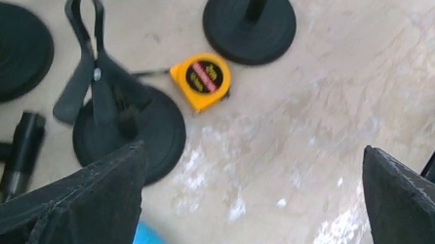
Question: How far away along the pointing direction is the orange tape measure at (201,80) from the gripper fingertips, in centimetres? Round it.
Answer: 22 cm.

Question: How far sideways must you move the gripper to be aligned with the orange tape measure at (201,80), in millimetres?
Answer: 72 mm left.

